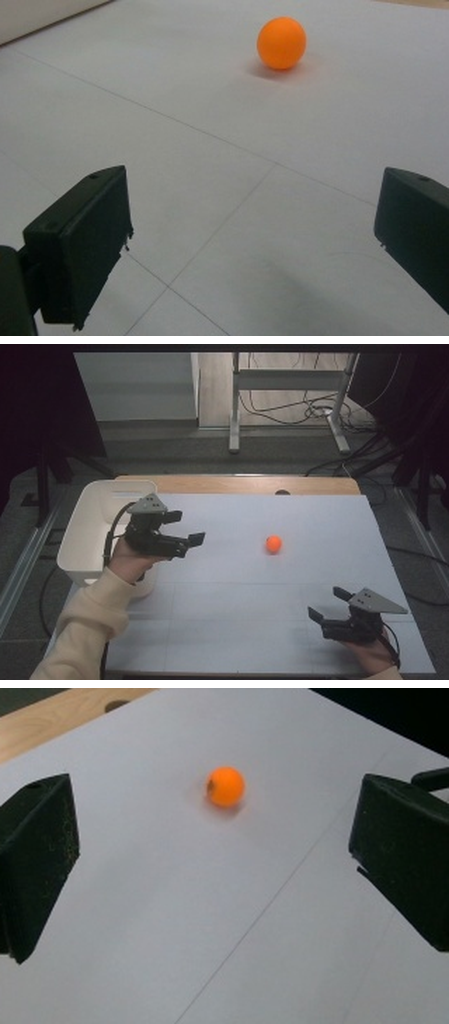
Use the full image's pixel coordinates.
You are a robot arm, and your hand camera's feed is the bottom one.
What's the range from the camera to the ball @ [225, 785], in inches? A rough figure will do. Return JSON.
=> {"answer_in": 14}
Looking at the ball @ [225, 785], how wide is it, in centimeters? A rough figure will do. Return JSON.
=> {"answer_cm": 4}
